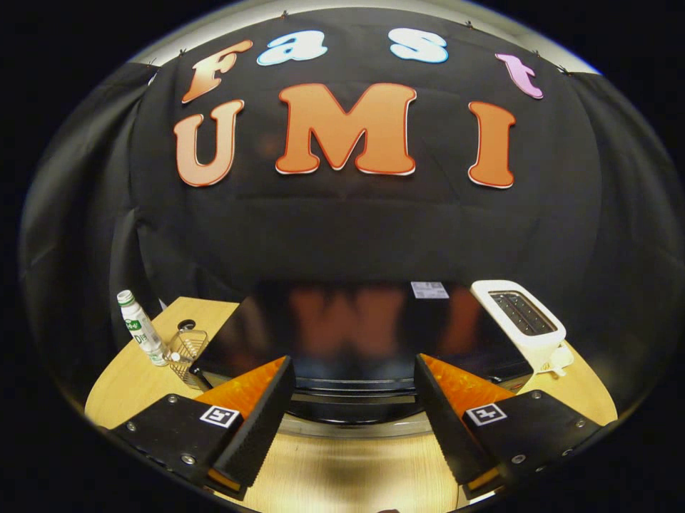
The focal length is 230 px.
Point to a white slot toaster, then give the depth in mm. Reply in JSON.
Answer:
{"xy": [521, 317], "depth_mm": 263}

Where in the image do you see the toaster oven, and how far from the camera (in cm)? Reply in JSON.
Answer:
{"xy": [346, 335], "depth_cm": 20.6}

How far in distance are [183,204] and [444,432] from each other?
835mm

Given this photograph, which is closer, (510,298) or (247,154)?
(510,298)

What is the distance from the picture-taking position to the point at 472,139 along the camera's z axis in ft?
1.499

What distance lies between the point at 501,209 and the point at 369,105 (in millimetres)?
462

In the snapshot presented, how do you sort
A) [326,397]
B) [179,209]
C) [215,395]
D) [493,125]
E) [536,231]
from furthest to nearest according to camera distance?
1. [179,209]
2. [536,231]
3. [493,125]
4. [326,397]
5. [215,395]

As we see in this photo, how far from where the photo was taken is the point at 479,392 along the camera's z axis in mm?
79

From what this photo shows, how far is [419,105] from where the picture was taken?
0.437m

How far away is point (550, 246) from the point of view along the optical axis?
0.531 m

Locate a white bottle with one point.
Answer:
[140, 330]

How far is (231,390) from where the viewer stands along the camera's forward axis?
9.1 cm

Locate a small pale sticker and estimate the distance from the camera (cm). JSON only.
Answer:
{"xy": [429, 289], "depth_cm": 28.5}

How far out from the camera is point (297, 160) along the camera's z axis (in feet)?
1.710

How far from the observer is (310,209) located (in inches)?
22.39

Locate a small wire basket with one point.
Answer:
[187,349]

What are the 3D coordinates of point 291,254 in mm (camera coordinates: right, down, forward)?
(-139, -6, 625)

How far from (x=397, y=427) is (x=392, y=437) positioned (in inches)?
0.82

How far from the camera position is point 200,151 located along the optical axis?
1.746 feet

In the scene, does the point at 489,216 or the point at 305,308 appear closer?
the point at 305,308

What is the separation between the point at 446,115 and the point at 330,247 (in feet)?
1.652

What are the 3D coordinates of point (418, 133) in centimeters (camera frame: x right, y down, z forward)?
(17.7, -34.3, 46.9)
